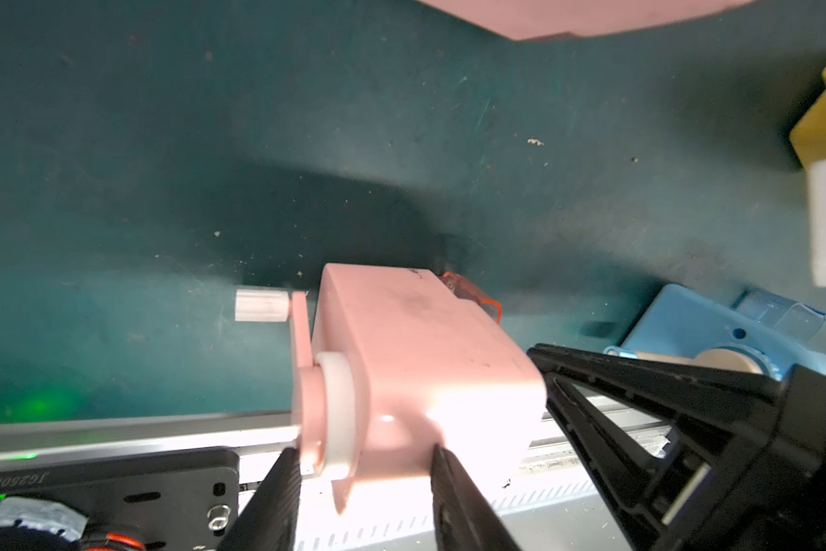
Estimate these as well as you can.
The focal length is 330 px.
In the tool frame, the up-or-down offset from the tool line to the pink pencil sharpener @ (425, 368) is 3 cm up.
The lateral correction needed for the pink pencil sharpener @ (425, 368) is to the right.
